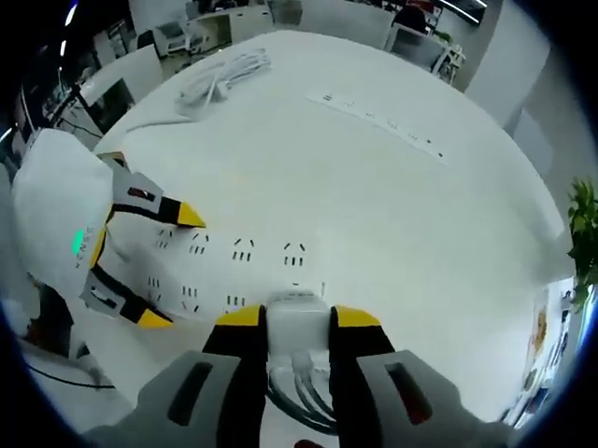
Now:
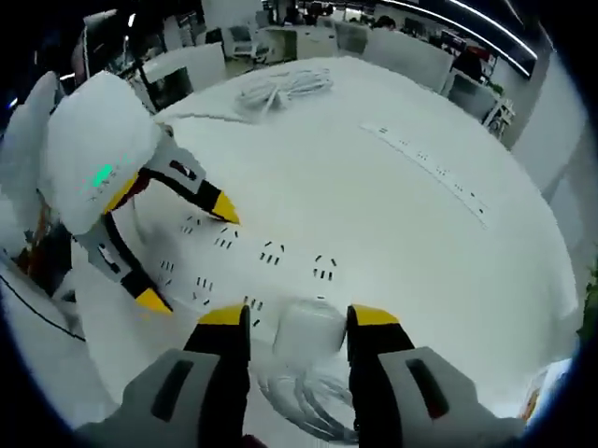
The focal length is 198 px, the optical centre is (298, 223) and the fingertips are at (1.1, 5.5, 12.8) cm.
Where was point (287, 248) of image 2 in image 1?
[256, 242]
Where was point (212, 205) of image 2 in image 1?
[176, 217]
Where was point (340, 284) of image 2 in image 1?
[312, 267]
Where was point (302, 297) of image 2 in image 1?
[278, 287]
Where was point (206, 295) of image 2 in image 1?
[193, 302]
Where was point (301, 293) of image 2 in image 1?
[276, 283]
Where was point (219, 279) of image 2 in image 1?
[201, 285]
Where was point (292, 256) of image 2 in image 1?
[262, 248]
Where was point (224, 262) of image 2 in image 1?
[202, 268]
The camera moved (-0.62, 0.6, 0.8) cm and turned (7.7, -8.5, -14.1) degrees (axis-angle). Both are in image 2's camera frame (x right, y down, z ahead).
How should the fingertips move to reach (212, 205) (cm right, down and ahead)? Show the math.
Match in image 1: (176, 217)
Lens distortion: too large to triangulate
Estimated depth ~ 16.2 cm
Right of the camera ~ -7.6 cm
Down from the camera ~ -1.6 cm
From the fingertips = (right, down, depth) - fingertips = (-7.6, -1.6, 16.2) - (1.1, 5.5, 12.8) = (-8.7, -7.1, 3.4) cm
Would the fingertips close on that exact spot? no
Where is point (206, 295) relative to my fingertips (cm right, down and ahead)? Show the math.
Match in image 1: (193, 302)
Lens distortion: too large to triangulate
Estimated depth ~ 14.8 cm
Right of the camera ~ -7.9 cm
Down from the camera ~ 6.2 cm
From the fingertips = (right, down, depth) - fingertips = (-7.9, 6.2, 14.8) - (1.1, 5.5, 12.8) = (-9.0, 0.7, 2.0) cm
Would the fingertips close on that exact spot? no
